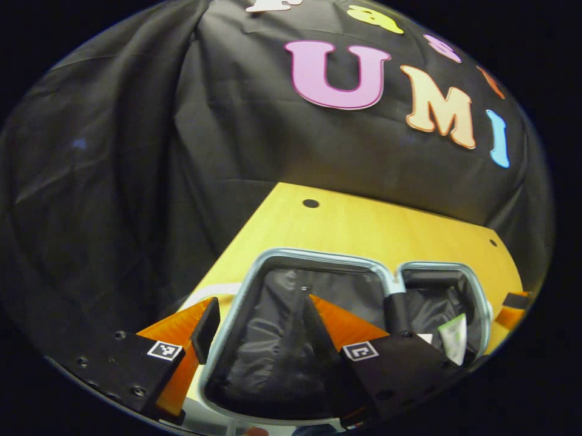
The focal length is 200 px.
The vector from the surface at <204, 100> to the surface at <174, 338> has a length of 78.2 centimeters.
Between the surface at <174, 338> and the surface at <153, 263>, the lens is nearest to the surface at <174, 338>.
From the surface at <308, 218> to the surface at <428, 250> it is 36.5 centimeters.
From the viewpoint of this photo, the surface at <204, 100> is 54.0 centimeters away.
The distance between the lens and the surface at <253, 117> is 59.1 centimeters.
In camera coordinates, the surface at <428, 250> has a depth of 44.1 centimeters.
